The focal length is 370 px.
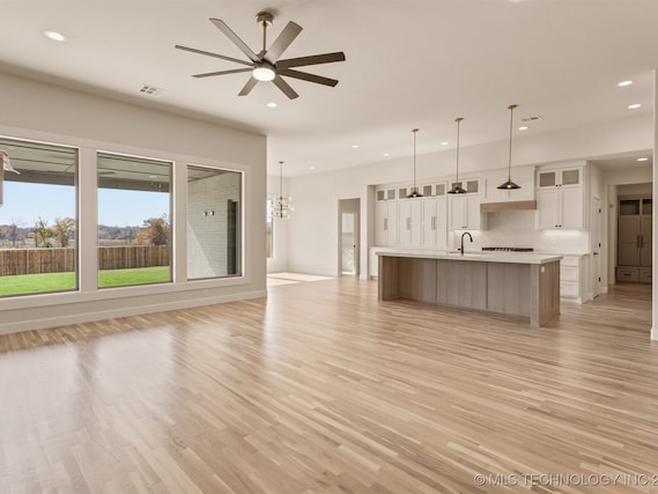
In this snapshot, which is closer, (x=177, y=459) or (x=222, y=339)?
(x=177, y=459)

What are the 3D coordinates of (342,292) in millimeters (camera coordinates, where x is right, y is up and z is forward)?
(304, -1019, 8377)

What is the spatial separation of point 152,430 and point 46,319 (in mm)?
3785

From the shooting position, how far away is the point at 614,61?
444 cm

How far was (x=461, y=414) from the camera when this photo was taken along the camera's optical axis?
8.64 ft

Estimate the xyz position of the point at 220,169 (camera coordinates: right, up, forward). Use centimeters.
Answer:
(-209, 148, 699)

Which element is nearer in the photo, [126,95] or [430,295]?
[126,95]

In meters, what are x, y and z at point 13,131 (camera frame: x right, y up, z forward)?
(-4.07, 1.49, 4.61)

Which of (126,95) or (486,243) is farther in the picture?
(486,243)

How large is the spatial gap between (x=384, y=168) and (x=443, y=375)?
771cm

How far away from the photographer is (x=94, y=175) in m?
5.35

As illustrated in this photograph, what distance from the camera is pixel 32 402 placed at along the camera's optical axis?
2719mm

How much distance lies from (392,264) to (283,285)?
3.30 meters

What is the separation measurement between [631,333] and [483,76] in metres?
3.83

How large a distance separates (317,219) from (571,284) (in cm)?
723

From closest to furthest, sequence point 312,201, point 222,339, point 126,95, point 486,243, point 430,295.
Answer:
point 222,339, point 126,95, point 430,295, point 486,243, point 312,201

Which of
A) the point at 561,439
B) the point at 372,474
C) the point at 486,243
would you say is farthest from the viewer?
the point at 486,243

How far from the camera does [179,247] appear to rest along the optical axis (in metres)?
6.35

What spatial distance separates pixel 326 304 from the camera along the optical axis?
6784 millimetres

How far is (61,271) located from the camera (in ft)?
17.1

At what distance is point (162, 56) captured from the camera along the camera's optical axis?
4.17m

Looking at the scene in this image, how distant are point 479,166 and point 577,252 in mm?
2666

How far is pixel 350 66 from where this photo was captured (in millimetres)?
4497
